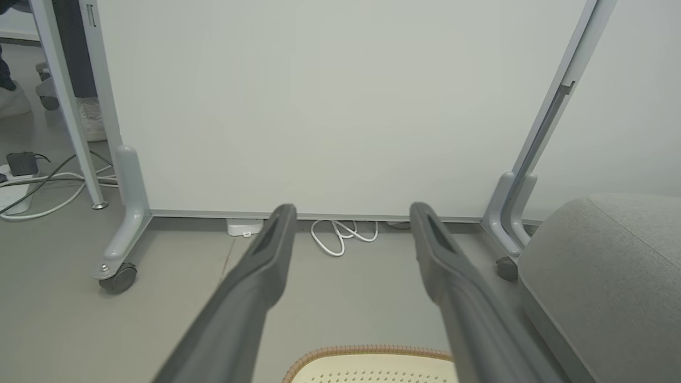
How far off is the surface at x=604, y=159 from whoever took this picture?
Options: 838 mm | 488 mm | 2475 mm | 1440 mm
838 mm
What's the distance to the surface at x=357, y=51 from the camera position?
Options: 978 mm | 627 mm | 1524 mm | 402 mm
627 mm
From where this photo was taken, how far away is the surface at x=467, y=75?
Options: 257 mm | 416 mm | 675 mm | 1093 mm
675 mm
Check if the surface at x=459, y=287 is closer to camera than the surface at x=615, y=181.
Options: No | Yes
Yes
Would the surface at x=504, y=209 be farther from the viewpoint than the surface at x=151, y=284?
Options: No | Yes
Yes
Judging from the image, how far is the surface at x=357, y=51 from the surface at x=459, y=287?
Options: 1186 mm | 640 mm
640 mm
